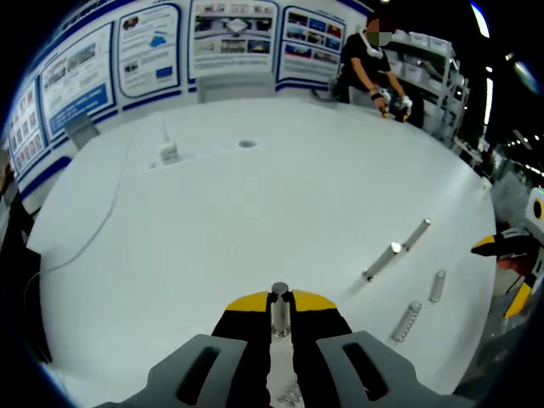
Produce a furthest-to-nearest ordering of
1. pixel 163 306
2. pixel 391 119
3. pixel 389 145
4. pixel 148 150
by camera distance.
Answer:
pixel 391 119 > pixel 389 145 > pixel 148 150 > pixel 163 306

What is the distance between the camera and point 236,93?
0.784 metres

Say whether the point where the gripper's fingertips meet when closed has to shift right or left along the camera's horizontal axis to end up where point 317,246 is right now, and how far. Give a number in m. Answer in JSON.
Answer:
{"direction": "right", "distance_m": 0.046}

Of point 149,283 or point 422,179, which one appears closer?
point 149,283

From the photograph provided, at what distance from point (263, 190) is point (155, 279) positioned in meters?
0.190

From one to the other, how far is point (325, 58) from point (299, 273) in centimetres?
263.3

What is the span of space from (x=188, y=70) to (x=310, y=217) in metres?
1.977

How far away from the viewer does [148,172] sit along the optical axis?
286mm

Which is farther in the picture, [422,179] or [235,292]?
[422,179]

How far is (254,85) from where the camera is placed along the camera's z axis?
2.605 feet

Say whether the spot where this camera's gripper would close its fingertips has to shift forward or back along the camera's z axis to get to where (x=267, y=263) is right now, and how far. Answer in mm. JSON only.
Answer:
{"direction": "forward", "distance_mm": 68}

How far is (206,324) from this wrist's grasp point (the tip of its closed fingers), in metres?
0.082

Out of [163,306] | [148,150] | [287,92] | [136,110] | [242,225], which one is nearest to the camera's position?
[163,306]

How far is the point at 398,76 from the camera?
1.317 metres

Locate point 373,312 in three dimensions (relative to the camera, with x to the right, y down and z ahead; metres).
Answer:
(0.103, 0.109, 0.144)

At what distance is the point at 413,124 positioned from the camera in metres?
1.509

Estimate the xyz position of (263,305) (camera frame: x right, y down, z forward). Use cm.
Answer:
(-0.6, 5.1, 8.5)

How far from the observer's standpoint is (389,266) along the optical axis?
7.29 inches

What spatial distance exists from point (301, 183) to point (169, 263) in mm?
225

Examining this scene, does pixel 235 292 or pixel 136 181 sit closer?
pixel 235 292

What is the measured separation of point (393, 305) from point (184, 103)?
214.4cm

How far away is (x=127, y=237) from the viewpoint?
18.2 centimetres

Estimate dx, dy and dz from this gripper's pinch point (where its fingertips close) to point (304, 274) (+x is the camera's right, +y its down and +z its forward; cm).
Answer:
(2.8, 1.1, 6.2)

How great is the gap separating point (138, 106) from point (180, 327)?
2.111 metres

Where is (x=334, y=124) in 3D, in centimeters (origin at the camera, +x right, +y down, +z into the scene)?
(21.3, -30.0, 57.3)

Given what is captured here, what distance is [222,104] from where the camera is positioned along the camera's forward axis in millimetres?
711

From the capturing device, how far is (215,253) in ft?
0.611
